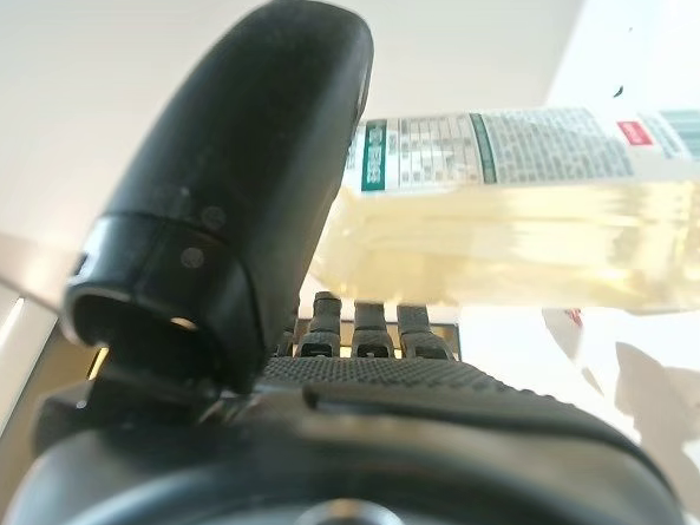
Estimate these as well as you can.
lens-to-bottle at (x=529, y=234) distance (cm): 12.3
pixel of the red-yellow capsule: not in this picture
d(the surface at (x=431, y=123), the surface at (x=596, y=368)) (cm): 13.8
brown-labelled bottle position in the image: can't see any brown-labelled bottle
